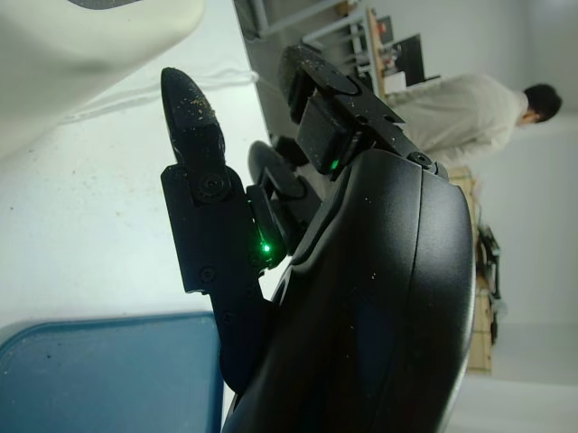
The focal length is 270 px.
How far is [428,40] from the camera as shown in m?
2.95

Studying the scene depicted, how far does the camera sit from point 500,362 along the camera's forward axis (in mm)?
2636

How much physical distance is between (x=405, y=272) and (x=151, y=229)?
27.6 centimetres

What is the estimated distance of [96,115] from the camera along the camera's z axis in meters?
0.25

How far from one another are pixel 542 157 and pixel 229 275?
11.898ft

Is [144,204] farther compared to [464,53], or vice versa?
[464,53]

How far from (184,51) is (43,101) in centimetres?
29.4

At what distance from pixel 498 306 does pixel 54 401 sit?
10.946 ft

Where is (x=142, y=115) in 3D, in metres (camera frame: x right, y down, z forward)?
(-0.147, -0.103, 0.291)

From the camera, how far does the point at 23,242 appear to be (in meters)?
0.19

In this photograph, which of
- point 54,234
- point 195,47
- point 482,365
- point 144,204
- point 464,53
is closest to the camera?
point 54,234

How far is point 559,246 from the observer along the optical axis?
2.64 metres

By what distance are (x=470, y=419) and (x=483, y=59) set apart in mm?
3541

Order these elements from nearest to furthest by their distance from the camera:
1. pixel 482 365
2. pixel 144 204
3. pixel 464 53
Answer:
pixel 144 204, pixel 482 365, pixel 464 53

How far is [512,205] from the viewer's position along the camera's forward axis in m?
2.73

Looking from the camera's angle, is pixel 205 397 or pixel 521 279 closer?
pixel 205 397

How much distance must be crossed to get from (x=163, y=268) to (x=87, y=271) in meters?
0.08

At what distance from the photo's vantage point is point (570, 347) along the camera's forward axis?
255.6 centimetres

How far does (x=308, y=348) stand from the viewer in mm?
60

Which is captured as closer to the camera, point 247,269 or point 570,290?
point 247,269

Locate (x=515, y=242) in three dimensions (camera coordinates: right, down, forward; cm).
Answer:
(243.5, 31.4, 276.7)

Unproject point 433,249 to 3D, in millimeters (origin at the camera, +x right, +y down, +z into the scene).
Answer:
(39, 9, 68)

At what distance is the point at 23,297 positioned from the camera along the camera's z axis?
0.19m
